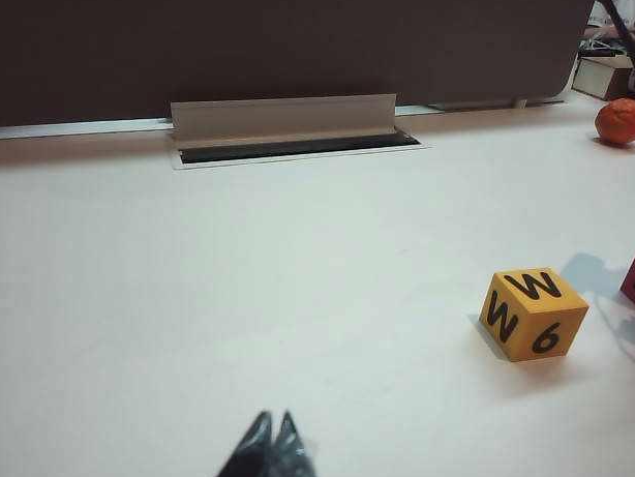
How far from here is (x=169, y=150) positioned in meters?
0.670

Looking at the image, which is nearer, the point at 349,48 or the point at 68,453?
the point at 68,453

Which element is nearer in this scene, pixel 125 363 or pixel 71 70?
pixel 125 363

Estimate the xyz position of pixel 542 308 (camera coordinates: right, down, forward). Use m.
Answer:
(0.161, 0.050, 0.336)

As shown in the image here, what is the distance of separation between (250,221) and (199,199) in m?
0.081

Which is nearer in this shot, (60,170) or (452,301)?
(452,301)

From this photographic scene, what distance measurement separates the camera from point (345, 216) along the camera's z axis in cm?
53.7

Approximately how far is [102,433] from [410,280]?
276mm

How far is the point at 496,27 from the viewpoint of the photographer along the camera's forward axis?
2.701ft

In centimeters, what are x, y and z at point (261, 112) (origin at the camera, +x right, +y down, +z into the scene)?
(-8.7, -19.4, 72.5)

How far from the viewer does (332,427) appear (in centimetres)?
30.1

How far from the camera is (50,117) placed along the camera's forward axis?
662 mm

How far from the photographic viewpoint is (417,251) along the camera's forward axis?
48.1 cm

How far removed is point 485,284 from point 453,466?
199mm

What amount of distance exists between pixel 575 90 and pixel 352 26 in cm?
67.1

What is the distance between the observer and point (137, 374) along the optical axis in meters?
0.330

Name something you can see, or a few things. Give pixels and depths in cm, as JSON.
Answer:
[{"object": "yellow block", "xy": [532, 315], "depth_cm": 33.3}]

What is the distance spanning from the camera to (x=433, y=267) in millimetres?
460
